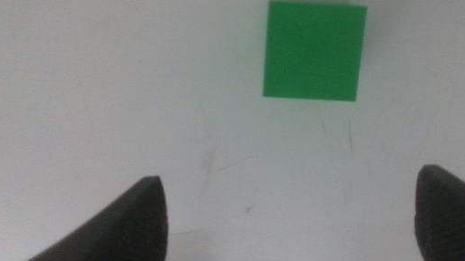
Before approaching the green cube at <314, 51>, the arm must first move 13 millimetres to the right and 17 millimetres up.
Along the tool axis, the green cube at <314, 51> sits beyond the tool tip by 100 millimetres.
